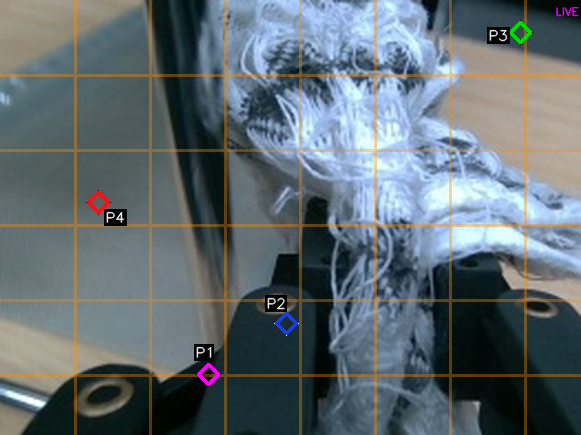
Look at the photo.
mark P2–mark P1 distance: 1.4 centimetres
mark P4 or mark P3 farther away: mark P3
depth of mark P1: 7.3 centimetres
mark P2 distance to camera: 6.9 centimetres
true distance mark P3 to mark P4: 159.0 centimetres
